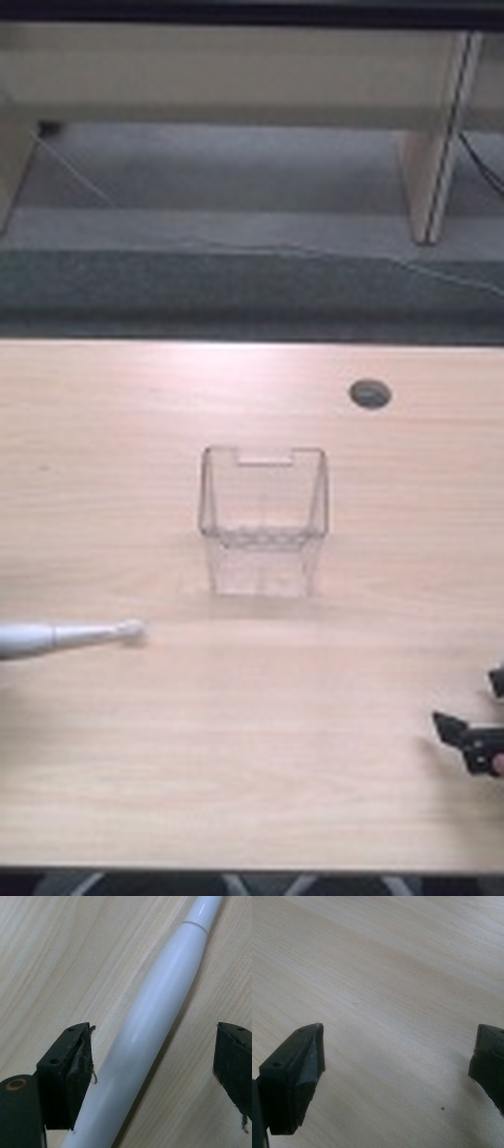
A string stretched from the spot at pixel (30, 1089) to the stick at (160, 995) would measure 3.2 inches.
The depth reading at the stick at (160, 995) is 4.8 inches.
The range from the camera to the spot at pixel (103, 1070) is 4.8 inches.
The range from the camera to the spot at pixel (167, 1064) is 5.3 inches.
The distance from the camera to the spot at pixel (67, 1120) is 2.8 inches.
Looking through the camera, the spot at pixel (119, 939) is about 5.6 inches away.
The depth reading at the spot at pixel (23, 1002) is 6.1 inches.
